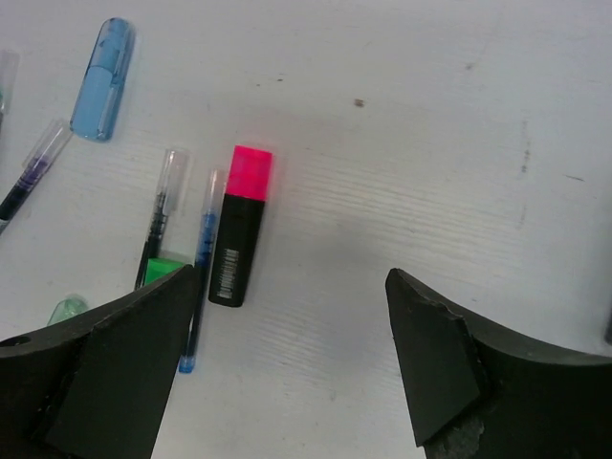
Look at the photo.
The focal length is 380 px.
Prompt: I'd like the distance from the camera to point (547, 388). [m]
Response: 0.052 m

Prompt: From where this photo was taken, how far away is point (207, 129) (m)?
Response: 0.258 m

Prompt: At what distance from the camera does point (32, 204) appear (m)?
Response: 0.274 m

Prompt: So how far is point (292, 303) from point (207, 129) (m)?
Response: 0.133 m

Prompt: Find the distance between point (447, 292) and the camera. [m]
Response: 0.243 m

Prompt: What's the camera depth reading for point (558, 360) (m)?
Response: 0.063 m

